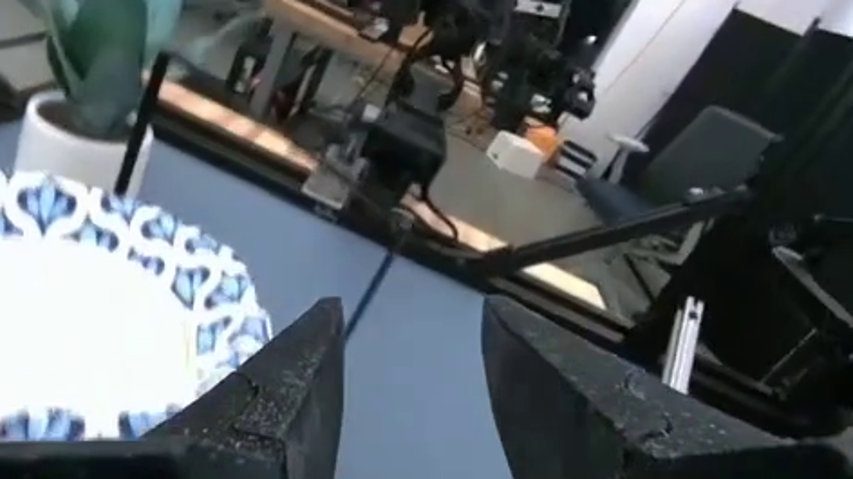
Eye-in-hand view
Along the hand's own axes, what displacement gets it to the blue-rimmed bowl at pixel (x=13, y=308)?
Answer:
Left: 7.1 in, down: 3.1 in and forward: 6.0 in.
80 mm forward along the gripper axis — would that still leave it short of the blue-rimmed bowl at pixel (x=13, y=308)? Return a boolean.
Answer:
True
